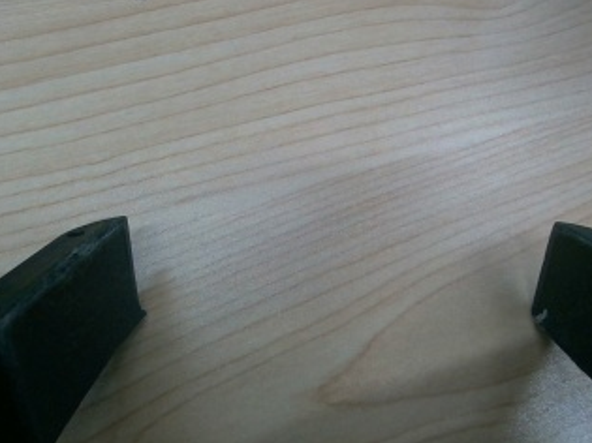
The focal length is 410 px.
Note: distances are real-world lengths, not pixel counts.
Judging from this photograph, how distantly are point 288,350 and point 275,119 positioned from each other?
0.223 ft

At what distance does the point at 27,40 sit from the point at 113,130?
0.053 metres

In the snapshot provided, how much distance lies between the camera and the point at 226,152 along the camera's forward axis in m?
0.120

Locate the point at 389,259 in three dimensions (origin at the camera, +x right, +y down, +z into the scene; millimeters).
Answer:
(24, 10, 106)

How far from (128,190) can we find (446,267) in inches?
3.51

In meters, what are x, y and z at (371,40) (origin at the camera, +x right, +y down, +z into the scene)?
(0.025, -0.062, 0.138)

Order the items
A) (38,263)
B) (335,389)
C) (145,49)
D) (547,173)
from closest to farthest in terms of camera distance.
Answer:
(38,263) < (335,389) < (547,173) < (145,49)

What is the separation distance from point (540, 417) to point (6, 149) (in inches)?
6.26

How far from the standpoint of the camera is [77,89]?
0.427 ft

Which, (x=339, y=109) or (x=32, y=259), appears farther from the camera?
(x=339, y=109)

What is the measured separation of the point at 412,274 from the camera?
10.5cm

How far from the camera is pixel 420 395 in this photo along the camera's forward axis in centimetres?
9.3

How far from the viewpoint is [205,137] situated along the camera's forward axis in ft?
0.400

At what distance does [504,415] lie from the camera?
9.2cm

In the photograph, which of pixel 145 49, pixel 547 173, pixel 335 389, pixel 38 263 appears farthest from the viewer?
pixel 145 49

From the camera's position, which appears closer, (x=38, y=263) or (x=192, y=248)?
(x=38, y=263)

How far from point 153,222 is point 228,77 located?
0.054 meters

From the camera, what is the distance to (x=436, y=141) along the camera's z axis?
121 millimetres

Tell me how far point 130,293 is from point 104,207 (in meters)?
0.040

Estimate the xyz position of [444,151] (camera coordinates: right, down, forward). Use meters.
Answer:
(0.044, -0.021, 0.120)

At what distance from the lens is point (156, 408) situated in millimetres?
92

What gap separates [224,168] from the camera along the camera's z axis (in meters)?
0.118
